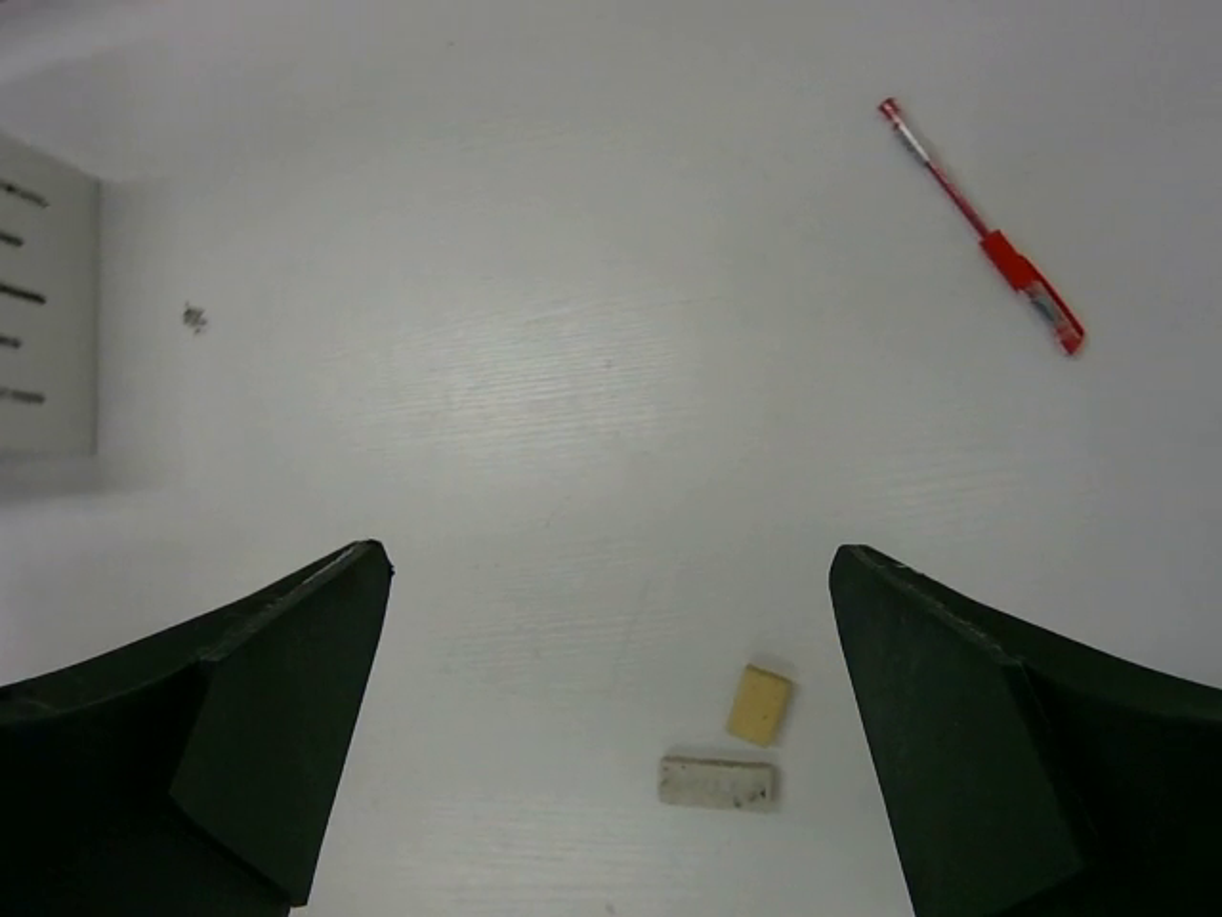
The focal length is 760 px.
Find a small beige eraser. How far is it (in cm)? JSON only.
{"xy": [760, 698], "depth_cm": 35.2}
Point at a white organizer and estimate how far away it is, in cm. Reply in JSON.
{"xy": [48, 199], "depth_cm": 46.2}
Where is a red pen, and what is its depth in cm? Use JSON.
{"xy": [1007, 258], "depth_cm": 34.1}
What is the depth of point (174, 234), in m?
0.478
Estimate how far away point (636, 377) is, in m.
0.389
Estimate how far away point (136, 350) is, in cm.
48.0
